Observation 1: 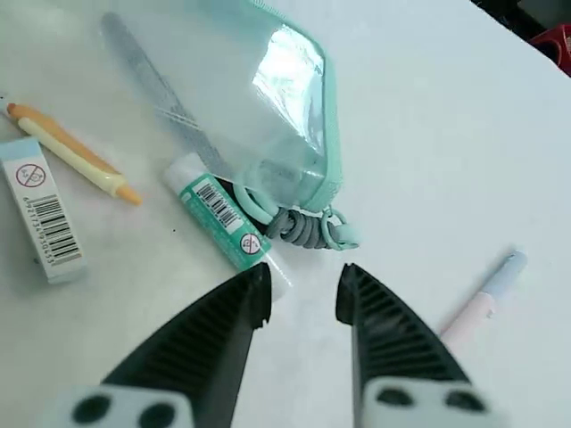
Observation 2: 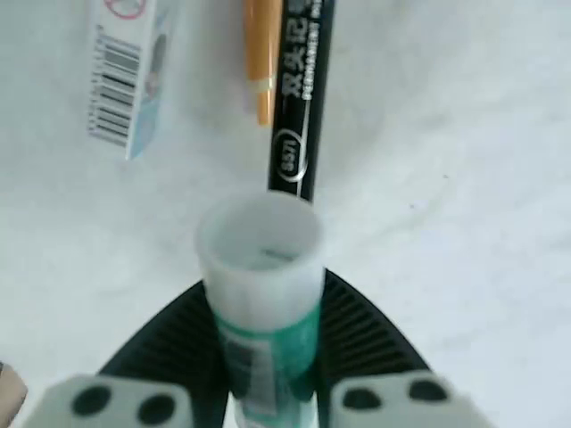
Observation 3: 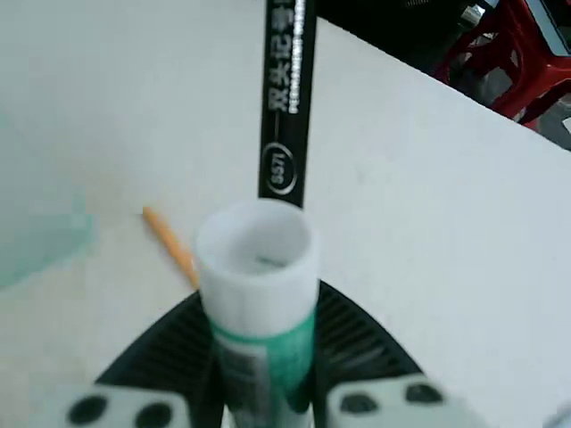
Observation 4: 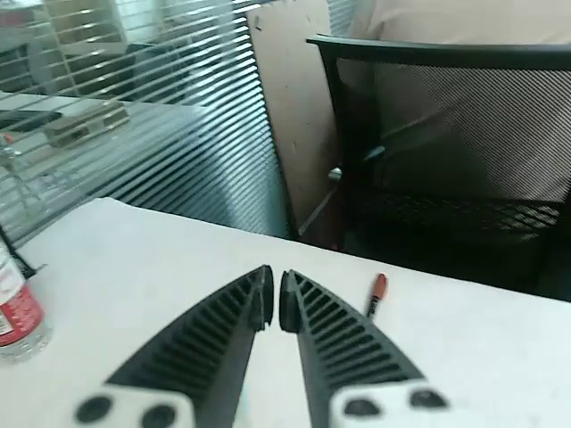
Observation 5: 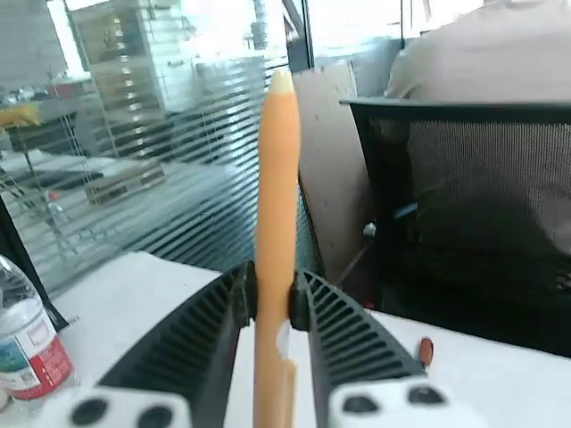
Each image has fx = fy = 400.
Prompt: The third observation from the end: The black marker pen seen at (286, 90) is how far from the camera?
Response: 9.9 cm

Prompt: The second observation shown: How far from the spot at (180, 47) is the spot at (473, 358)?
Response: 15.9 cm

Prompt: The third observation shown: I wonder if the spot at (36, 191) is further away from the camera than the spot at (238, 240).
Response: yep

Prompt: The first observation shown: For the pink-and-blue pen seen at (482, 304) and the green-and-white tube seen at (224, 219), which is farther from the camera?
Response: the pink-and-blue pen

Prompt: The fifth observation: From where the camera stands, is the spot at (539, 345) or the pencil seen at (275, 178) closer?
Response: the pencil seen at (275, 178)

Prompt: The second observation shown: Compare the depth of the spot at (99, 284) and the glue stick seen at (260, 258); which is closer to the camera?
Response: the glue stick seen at (260, 258)

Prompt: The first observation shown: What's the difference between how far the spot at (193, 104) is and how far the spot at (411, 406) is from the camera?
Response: 15.3 cm

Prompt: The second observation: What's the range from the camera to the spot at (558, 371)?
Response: 16.4 cm

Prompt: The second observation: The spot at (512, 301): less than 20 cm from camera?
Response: yep

